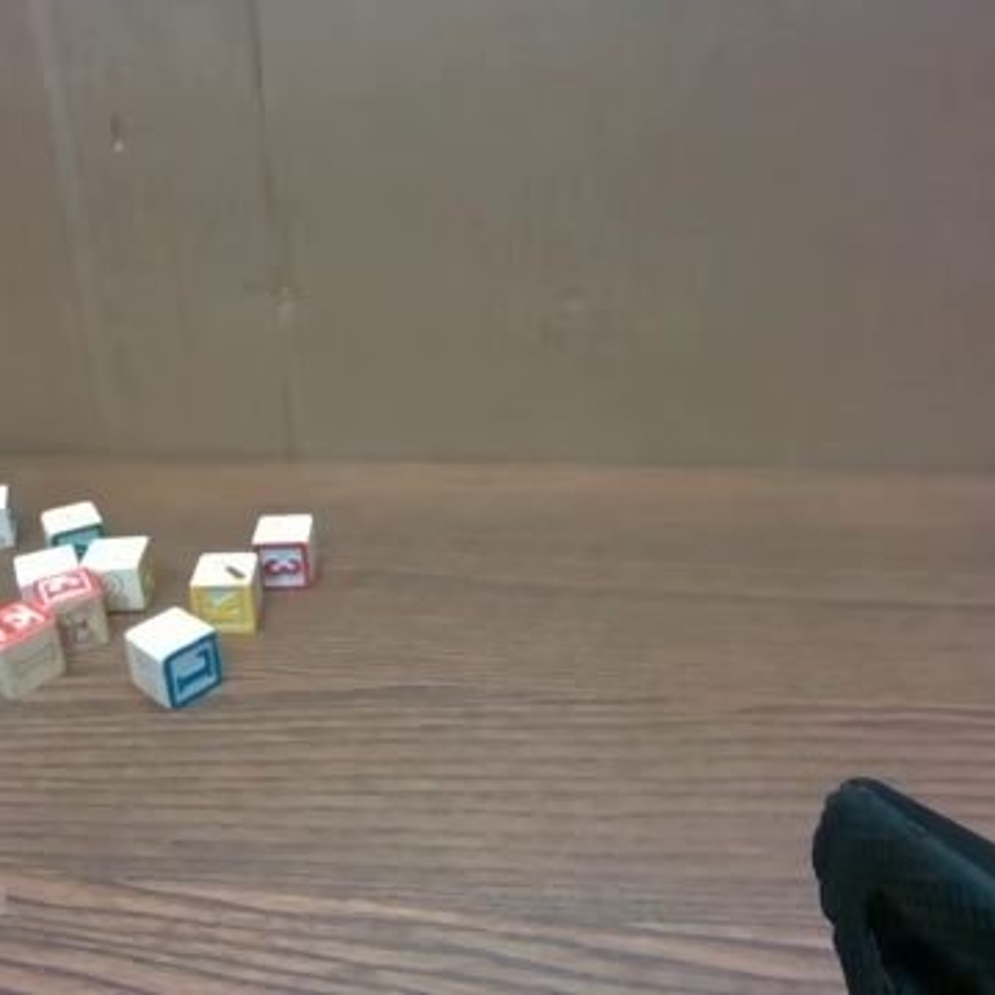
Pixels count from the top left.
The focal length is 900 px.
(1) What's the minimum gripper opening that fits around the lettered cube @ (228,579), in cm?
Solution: Close to 3.4 centimetres.
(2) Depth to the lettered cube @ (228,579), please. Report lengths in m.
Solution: About 0.444 metres.
